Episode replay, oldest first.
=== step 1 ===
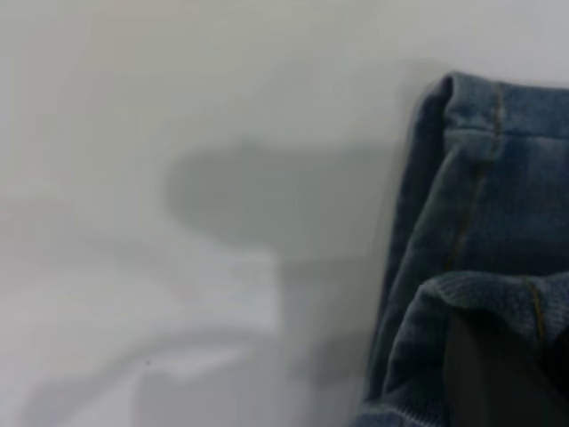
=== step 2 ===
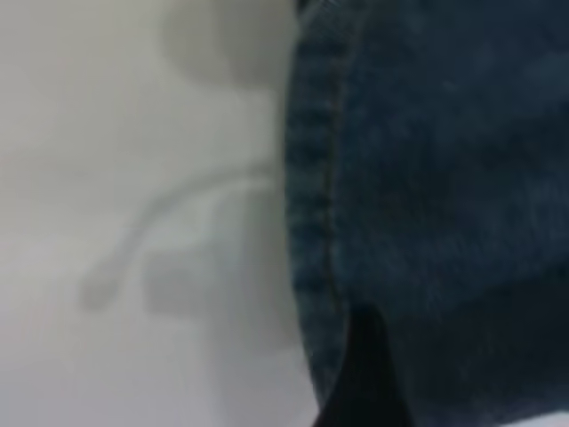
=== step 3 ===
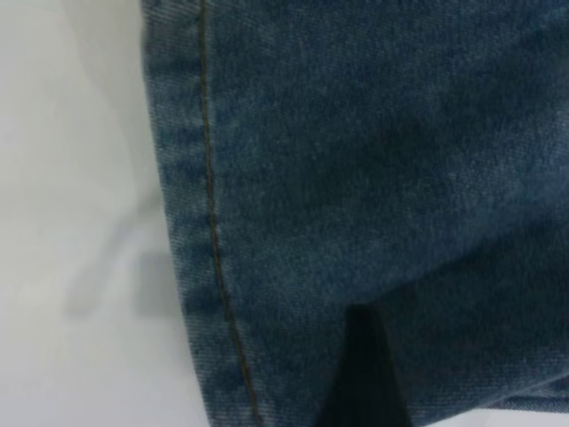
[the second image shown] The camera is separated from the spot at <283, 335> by 17.5cm.
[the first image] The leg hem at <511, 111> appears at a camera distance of 16.1cm.
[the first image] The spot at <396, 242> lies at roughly 15.7cm from the camera.
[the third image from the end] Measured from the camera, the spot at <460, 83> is 16.0cm away.
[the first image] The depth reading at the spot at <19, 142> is 15.1cm.
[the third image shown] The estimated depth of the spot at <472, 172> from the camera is 15.1cm.
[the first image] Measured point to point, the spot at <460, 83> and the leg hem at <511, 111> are 1.7cm apart.
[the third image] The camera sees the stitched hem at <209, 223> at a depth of 15.9cm.
